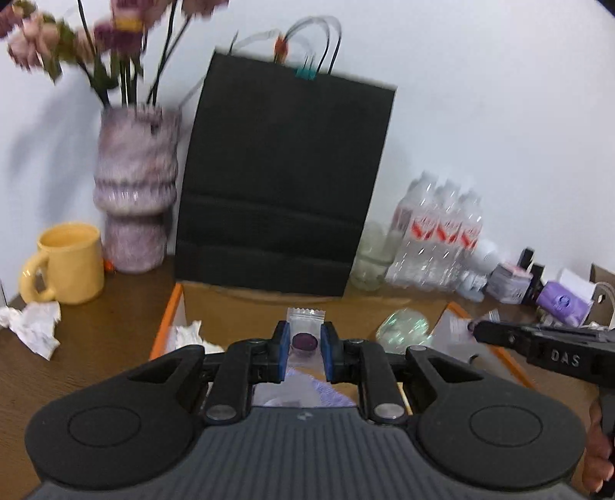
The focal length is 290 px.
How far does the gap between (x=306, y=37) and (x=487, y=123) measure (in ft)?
1.36

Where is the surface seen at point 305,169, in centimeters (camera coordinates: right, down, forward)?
(0.0, -11.5, 36.3)

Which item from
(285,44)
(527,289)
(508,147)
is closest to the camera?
(285,44)

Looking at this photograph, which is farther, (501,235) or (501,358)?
(501,235)

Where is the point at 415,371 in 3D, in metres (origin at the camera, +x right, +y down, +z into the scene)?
(0.035, 0.036, 0.081)

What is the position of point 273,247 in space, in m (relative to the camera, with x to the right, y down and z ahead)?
(-0.044, -0.015, 0.395)

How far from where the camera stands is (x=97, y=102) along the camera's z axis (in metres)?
0.35

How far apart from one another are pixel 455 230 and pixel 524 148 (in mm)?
327

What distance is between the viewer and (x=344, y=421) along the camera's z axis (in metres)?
0.06

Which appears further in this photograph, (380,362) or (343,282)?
(343,282)

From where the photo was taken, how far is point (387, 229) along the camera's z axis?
21.40 inches

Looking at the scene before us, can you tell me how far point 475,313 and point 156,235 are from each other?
1.956 feet

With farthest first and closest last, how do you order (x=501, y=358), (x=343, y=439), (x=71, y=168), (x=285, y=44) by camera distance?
(x=71, y=168) > (x=285, y=44) > (x=501, y=358) > (x=343, y=439)

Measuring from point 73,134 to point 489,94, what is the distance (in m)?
0.84

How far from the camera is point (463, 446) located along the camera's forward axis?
0.139 feet

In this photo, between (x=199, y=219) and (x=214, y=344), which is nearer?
(x=214, y=344)

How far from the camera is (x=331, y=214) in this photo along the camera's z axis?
38.7 cm

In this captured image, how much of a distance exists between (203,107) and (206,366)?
0.33 m

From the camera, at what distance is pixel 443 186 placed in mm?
518

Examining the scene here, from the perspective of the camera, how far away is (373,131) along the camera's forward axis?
0.35m

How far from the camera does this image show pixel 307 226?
1.282ft

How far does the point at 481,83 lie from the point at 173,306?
674mm

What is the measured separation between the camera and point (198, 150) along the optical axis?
0.33 meters
